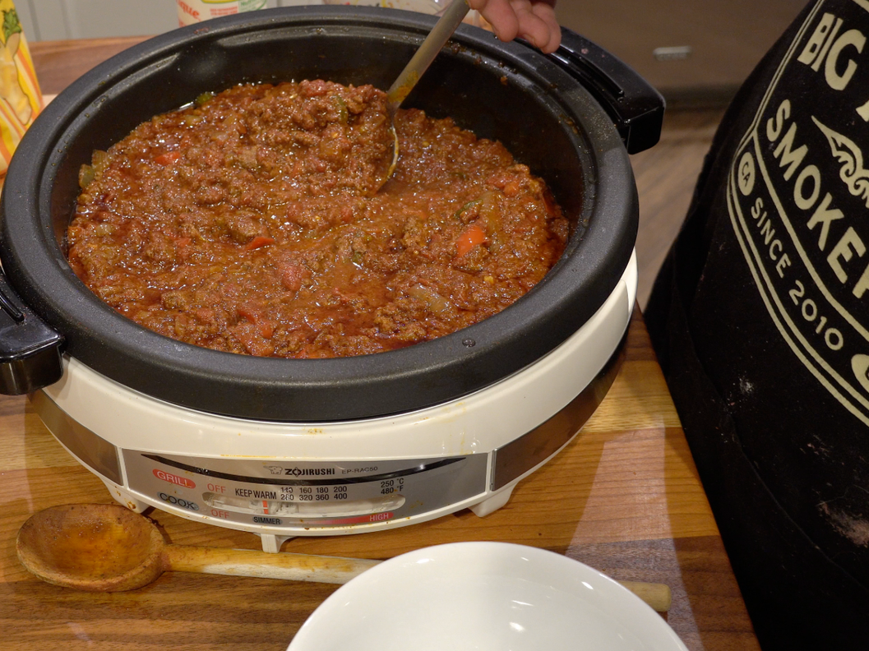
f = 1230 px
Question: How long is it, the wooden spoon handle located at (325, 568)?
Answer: approx. 277 mm

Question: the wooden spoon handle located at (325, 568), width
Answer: approx. 13 mm

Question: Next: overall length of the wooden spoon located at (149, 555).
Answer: approx. 360 mm

